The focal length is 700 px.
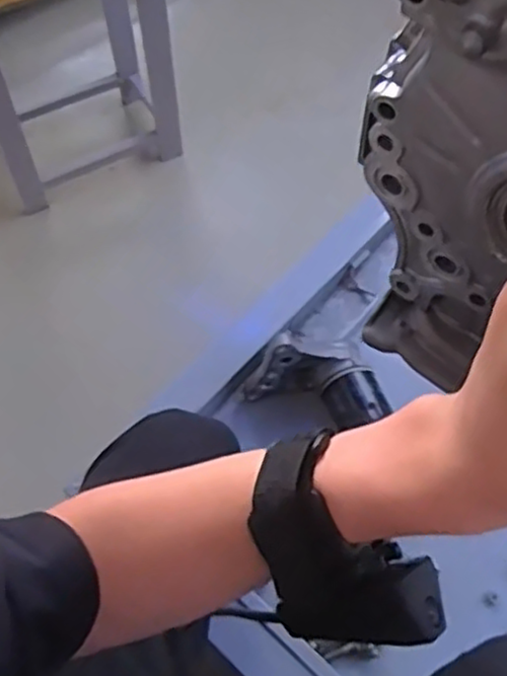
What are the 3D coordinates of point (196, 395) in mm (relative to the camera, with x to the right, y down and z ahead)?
(-70, 69, 861)

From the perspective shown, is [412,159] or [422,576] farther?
[412,159]

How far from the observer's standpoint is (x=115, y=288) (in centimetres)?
133.8

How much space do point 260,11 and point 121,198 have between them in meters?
0.632

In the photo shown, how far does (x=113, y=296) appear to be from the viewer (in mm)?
1343

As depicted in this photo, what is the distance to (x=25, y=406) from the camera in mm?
1347

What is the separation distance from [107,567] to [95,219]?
0.984m

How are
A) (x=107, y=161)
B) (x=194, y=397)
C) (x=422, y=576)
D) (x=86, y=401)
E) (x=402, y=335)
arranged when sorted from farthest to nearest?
1. (x=86, y=401)
2. (x=107, y=161)
3. (x=194, y=397)
4. (x=402, y=335)
5. (x=422, y=576)

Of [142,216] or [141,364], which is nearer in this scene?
[142,216]

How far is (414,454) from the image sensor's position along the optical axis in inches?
11.15

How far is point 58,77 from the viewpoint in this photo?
4.679 ft

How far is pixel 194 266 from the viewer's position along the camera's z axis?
1.409 metres

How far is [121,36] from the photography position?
3.911 ft

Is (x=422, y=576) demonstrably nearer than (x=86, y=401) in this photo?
Yes

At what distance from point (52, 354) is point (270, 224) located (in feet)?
1.673

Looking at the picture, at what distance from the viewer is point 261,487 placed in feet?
0.999

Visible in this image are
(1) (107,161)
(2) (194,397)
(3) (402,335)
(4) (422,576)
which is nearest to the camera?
(4) (422,576)

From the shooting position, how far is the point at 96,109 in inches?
50.64

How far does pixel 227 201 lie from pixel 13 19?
21.97 inches

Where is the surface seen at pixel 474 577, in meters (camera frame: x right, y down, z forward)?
(0.231, 0.249, 0.778)

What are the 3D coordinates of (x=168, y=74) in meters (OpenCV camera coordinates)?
(-0.141, -0.440, 1.130)

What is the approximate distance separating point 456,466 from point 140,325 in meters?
1.180

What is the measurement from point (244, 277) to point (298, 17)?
24.11 inches
